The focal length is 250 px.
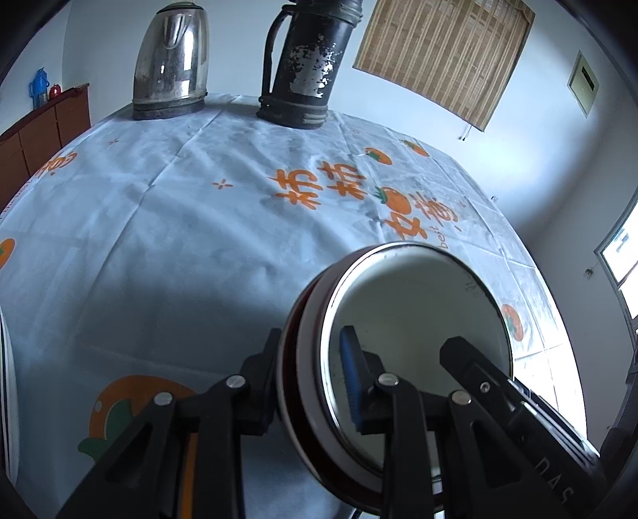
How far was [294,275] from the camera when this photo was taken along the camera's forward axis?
7.04 inches

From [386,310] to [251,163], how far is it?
230mm

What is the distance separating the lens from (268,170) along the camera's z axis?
25.9 cm

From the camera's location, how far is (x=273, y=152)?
29.1 cm

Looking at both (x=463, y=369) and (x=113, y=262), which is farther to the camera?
(x=113, y=262)

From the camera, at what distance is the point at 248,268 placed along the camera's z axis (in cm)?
17.2

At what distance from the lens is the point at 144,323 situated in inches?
4.90

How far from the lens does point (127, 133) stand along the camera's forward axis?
0.264 metres

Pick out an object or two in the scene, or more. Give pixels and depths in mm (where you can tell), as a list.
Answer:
- brown cabinet (40,132)
- worn black thermos (307,64): 287 mm
- tablecloth (180,224): 180 mm
- steel kettle (172,64)

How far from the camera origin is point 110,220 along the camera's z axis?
0.162 m

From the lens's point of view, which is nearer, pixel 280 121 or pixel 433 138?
pixel 280 121

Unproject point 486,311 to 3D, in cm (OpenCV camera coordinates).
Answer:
(9.5, 2.1, 10.7)

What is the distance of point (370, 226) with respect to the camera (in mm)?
243

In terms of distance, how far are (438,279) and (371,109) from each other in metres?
1.750

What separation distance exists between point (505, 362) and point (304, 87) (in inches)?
17.23

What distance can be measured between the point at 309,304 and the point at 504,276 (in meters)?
0.341

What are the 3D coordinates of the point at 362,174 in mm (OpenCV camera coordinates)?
(70, -137, 315)

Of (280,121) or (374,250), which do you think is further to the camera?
(280,121)
